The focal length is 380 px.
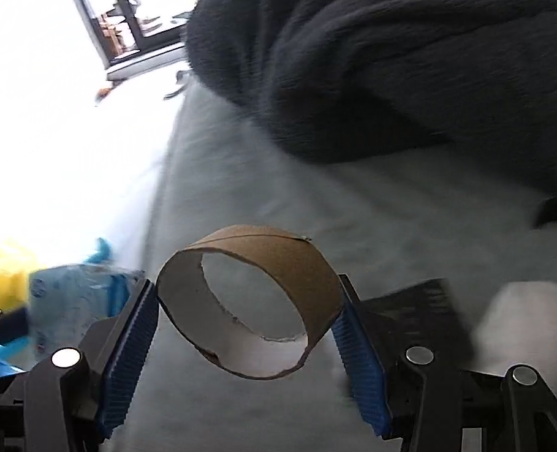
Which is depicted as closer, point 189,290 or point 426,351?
point 426,351

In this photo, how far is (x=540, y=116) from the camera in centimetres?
20.8

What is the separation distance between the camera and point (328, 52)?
0.239 metres

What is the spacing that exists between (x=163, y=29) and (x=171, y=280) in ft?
7.828

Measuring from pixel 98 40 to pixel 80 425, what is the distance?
245.7 centimetres

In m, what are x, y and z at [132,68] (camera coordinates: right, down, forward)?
(-0.864, -0.931, 1.989)

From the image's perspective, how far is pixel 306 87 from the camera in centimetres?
26.2

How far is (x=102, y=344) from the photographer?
3.31 inches

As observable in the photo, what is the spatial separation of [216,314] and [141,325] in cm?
3.2

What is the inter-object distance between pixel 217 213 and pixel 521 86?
0.843 feet

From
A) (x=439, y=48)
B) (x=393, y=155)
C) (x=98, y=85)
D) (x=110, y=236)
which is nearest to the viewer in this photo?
(x=439, y=48)

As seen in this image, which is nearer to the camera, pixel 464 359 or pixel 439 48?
pixel 464 359

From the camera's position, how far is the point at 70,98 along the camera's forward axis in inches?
63.88

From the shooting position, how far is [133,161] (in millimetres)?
1293

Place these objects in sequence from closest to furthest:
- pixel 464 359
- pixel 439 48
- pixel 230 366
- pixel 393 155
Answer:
pixel 230 366 → pixel 464 359 → pixel 439 48 → pixel 393 155

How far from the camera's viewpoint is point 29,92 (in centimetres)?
129.3

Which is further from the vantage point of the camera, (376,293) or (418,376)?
(376,293)

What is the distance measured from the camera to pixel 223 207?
12.41 inches

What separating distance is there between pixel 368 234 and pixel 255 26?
20.4 centimetres

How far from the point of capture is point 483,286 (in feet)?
0.699

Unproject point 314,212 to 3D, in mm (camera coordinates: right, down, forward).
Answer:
(27, -10, 289)

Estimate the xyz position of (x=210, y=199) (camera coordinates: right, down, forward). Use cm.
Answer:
(-6.0, -2.3, 32.8)

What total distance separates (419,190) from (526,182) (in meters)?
0.093
